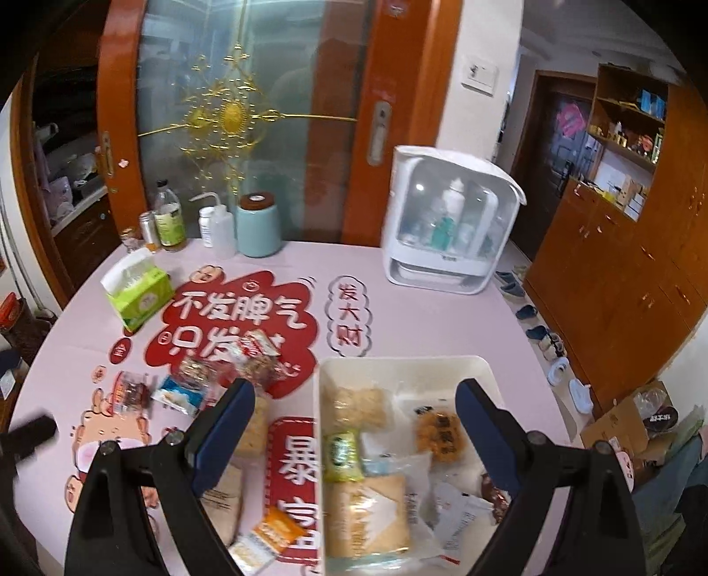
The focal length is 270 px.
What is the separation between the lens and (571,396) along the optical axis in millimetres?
1223

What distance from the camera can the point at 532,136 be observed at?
2.071 m

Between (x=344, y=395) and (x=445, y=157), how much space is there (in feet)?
1.460

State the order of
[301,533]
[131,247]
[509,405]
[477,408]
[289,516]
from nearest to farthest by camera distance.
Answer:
[477,408] → [301,533] → [289,516] → [509,405] → [131,247]

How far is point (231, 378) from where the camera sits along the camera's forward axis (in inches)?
14.89

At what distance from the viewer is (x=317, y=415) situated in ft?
0.895

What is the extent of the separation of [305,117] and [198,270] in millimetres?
438

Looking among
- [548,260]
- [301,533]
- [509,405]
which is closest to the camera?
[301,533]

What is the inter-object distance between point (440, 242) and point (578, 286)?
5.284 feet

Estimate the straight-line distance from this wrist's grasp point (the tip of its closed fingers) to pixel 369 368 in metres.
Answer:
0.224

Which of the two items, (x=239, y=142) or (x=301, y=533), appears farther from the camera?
(x=239, y=142)

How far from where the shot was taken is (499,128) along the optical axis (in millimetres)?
490

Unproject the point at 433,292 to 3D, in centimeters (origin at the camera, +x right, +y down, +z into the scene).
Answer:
(18.0, -3.0, 60.1)

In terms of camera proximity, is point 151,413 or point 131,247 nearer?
point 151,413

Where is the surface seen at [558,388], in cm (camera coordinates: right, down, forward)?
(126.6, 52.0, 127.5)

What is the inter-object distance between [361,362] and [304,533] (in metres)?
0.233

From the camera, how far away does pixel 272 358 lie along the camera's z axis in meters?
0.404

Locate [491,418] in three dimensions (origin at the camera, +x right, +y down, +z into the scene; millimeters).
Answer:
(47, 39, 79)

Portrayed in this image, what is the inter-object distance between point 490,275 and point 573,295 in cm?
150.8

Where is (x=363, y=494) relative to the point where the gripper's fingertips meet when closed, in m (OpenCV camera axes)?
(0.009, 0.173, 0.118)

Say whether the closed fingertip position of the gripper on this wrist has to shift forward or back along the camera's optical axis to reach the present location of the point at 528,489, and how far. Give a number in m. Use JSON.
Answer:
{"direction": "back", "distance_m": 0.082}

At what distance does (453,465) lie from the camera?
0.955ft

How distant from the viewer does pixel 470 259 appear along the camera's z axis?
1.709 ft

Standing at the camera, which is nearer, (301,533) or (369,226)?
(301,533)

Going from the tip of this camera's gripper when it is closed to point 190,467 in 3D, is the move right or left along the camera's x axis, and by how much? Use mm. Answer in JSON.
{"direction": "left", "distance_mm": 49}

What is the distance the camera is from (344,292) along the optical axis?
560 mm

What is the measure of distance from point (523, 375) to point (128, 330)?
792 millimetres
